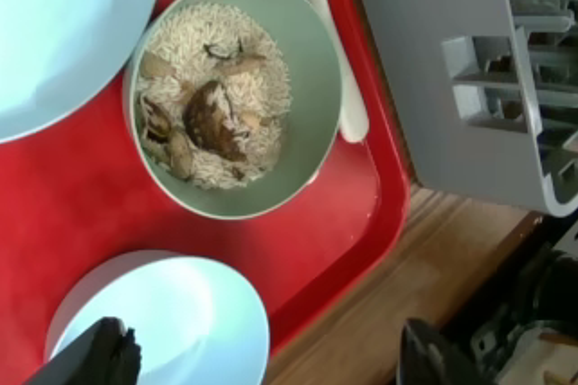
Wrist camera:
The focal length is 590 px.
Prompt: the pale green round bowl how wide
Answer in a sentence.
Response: To grasp the pale green round bowl, the gripper must open about 11.7cm.

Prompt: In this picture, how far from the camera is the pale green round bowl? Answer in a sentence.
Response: Measured from the camera, the pale green round bowl is 30.3cm away.

